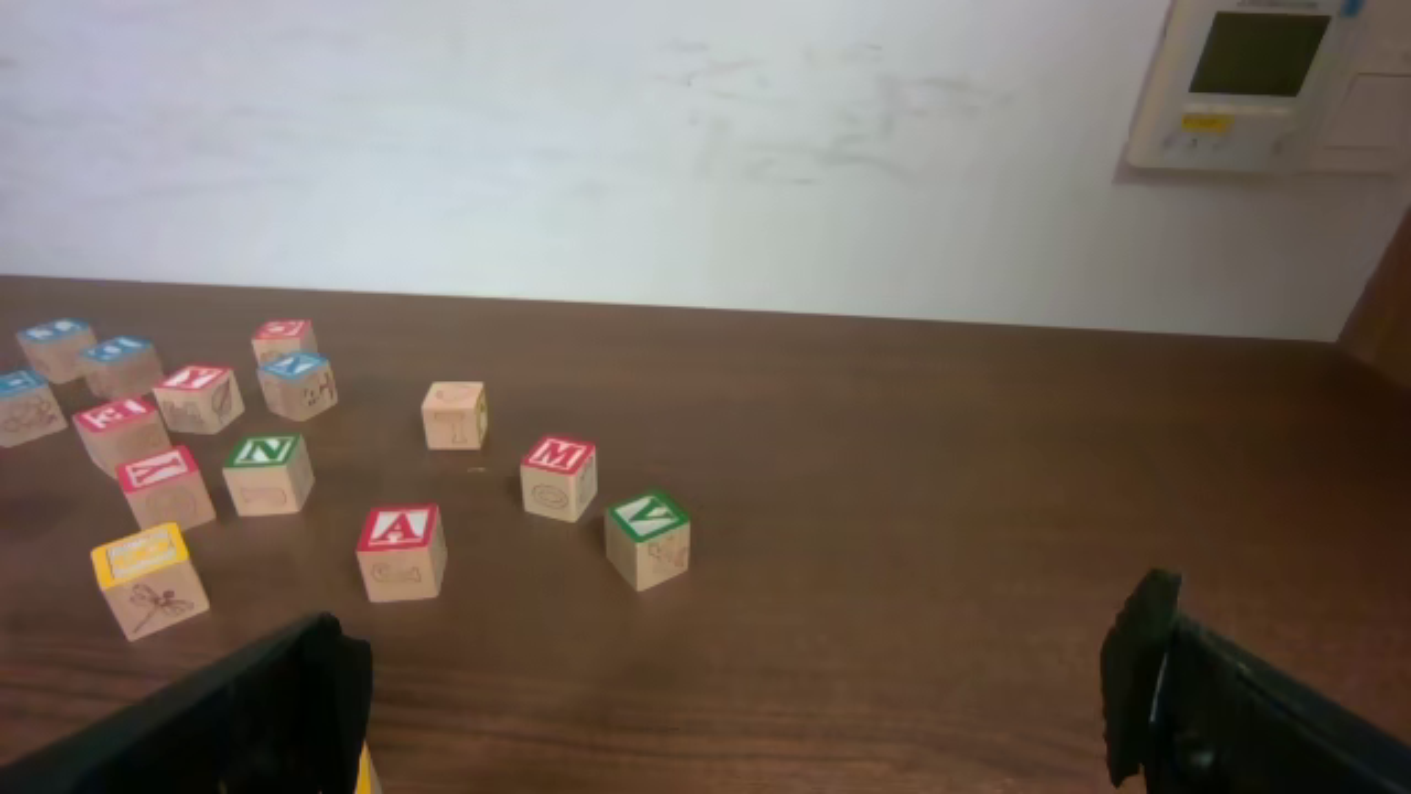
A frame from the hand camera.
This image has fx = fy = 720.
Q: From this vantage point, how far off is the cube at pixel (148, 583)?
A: 29.0 centimeters
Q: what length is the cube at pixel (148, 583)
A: 4.1 centimeters
